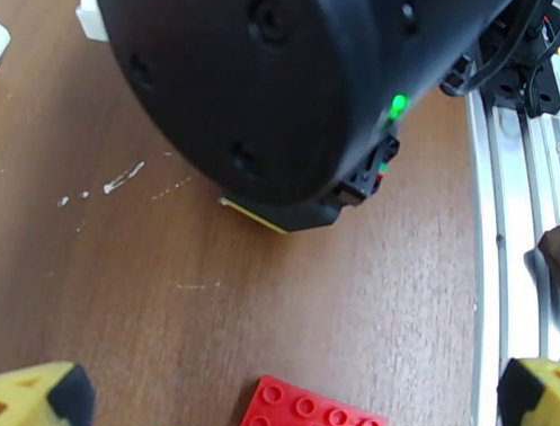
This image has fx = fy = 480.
The Euclidean distance from the red lego @ (313, 423) to the surface at (346, 258) measures 9 centimetres.
The Euclidean distance from the surface at (109, 82) to the surface at (536, 278) measures 30 centimetres.
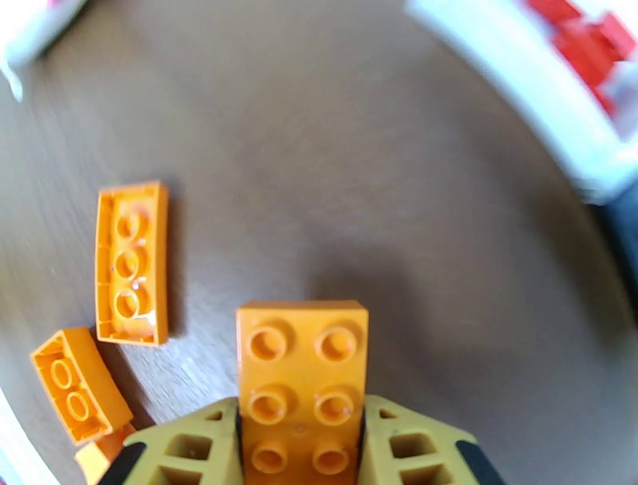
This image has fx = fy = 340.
The Euclidean distance from the orange lego @ (302, 363) to the surface at (71, 349) measures 11 centimetres.
The Euclidean distance from the surface at (412, 421) to the surface at (368, 207) measures 8 centimetres.
